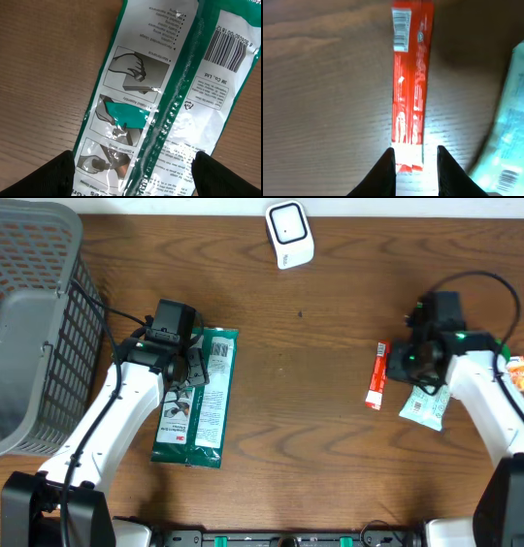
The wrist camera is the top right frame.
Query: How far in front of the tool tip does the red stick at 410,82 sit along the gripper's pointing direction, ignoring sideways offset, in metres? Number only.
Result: 0.075
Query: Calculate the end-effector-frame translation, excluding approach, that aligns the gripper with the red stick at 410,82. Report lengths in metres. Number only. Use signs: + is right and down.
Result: -0.003, -0.019
